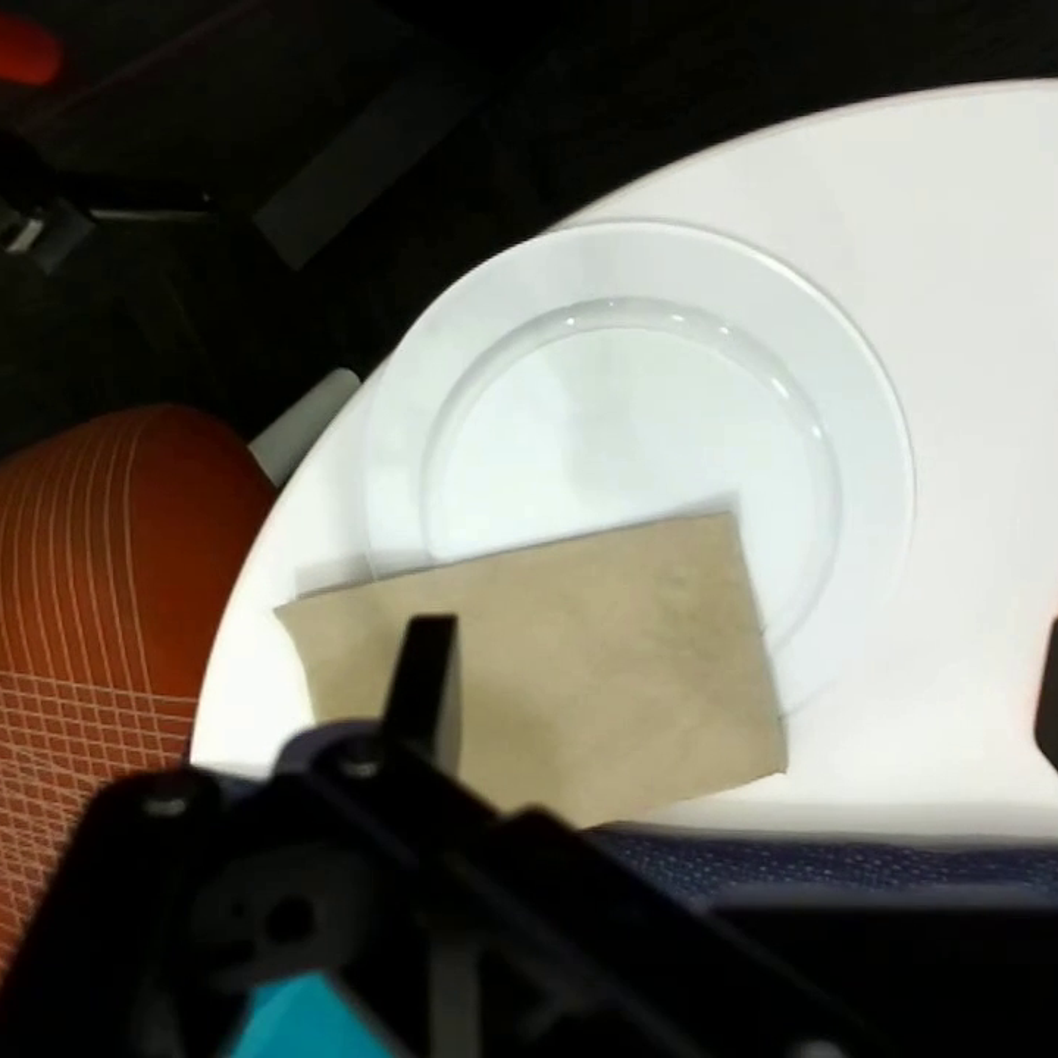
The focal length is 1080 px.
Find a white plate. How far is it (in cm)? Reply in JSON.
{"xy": [631, 379], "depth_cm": 34.4}
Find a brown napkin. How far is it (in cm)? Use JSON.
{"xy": [617, 688], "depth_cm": 36.9}
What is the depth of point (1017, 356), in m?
0.33
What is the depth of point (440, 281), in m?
1.08
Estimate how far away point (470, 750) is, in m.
0.38
